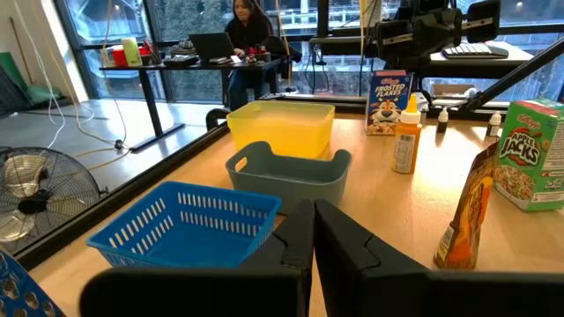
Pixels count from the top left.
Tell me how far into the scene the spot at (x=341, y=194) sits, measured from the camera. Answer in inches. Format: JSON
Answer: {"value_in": 13.9}
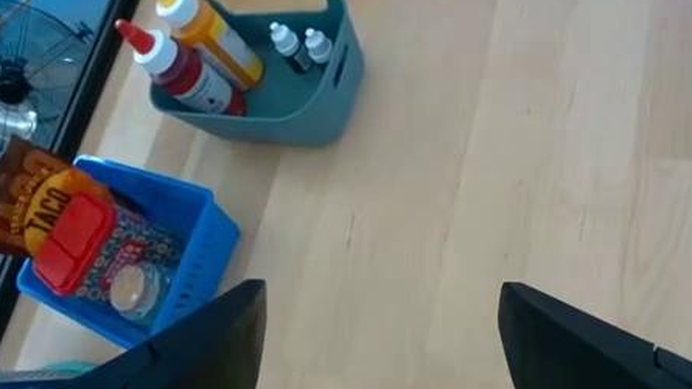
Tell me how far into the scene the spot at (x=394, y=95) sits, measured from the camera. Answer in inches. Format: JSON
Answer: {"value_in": 14.5}
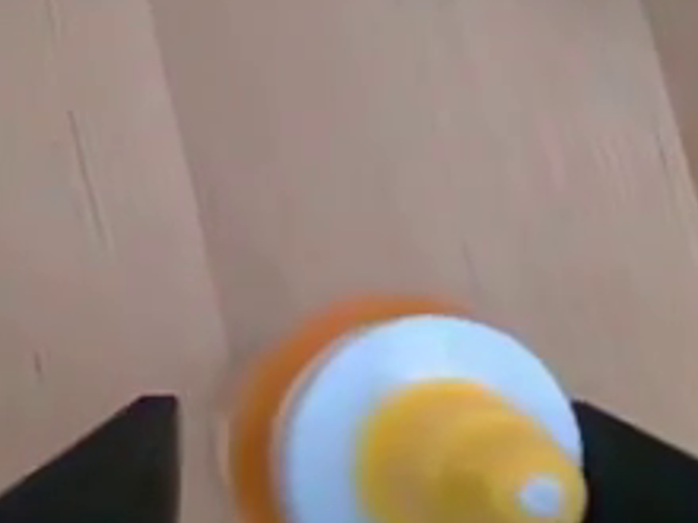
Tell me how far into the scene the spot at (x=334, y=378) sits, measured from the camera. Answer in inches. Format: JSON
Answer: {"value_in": 3.7}
